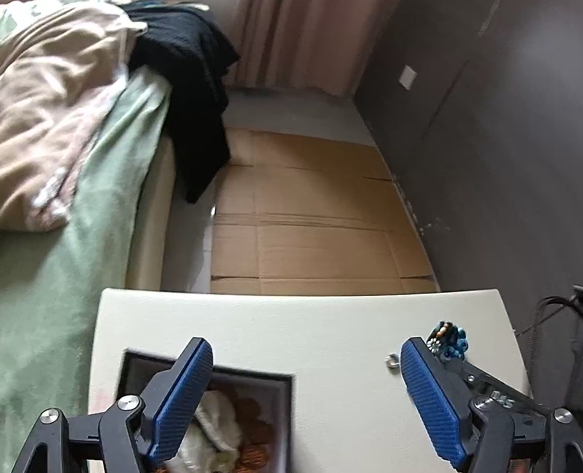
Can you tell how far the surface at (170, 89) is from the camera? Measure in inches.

That's 21.2 in.

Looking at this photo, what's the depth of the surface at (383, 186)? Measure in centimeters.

Maybe 113.5 cm.

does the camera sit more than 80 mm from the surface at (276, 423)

Yes.

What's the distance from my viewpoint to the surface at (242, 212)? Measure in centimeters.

Estimated at 90.6 cm.

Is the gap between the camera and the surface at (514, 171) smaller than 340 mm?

No.

